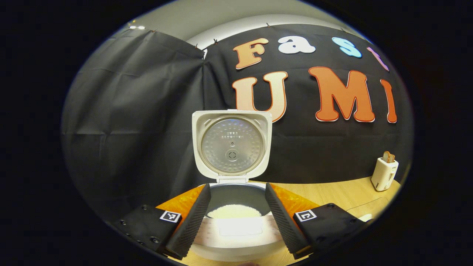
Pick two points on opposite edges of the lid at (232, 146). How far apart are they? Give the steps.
Real size ≈ 23.8 cm
Edge pixels: (193, 146), (270, 146)
Size in pixels = 270 − 193 = 77 px
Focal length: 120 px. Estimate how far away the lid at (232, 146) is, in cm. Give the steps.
Distance = focal length × real size / size in pixels = 120 × 23.8 / 77 = 37.1 cm
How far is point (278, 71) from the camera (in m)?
0.526
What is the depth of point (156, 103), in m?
0.569
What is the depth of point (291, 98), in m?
0.497
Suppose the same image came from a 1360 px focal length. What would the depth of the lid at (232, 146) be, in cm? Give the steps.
Distance = focal length × real size / size in pixels = 1360 × 23.8 / 77 = 420.4 cm
